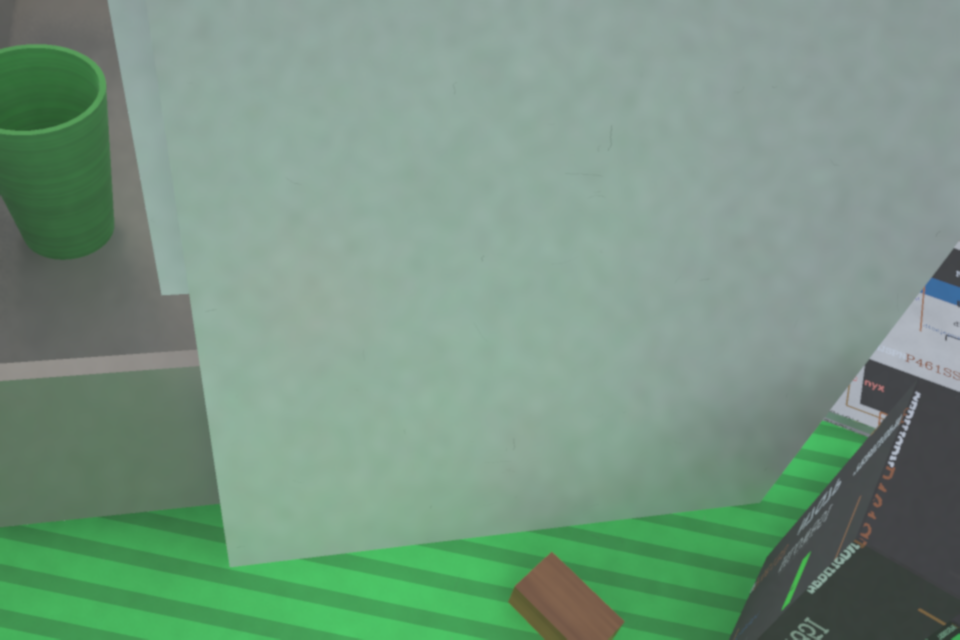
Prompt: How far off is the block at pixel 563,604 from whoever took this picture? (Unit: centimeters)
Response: 44.9

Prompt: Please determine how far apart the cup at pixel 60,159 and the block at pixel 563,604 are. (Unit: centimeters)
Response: 32.5

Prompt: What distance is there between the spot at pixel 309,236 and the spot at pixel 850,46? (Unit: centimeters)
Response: 16.7

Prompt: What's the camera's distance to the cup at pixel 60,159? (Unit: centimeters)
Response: 47.4

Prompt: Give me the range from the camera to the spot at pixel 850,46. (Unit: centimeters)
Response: 27.4

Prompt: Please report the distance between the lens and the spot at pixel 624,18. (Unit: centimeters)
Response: 25.1

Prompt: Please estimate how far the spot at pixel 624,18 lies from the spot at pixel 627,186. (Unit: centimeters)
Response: 6.4

